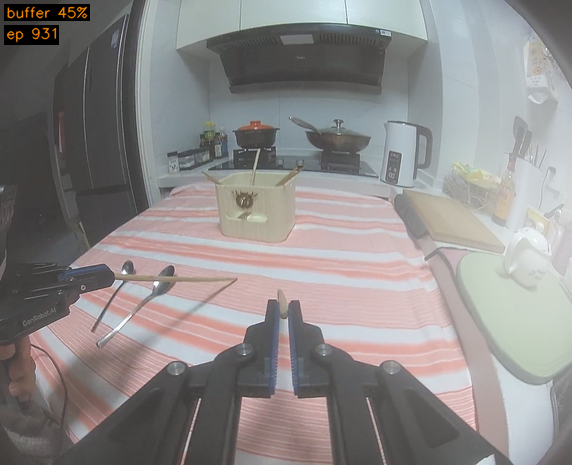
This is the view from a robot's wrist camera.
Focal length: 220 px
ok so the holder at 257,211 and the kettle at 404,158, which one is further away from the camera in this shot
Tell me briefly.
The kettle, I'd say.

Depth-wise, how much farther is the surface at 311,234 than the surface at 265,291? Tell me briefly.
Roughly 16.2 centimetres farther from the camera.

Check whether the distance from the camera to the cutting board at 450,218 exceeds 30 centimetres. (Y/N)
Y

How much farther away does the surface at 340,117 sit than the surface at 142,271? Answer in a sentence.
The surface at 340,117 is farther by 72.1 centimetres.

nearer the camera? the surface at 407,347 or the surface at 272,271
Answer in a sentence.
Pretty sure it's the surface at 407,347.

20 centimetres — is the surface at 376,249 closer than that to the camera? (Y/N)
N

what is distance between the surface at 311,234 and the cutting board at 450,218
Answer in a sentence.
They're about 35.7 centimetres apart.

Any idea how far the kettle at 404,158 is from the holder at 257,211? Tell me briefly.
57.8 centimetres or so.

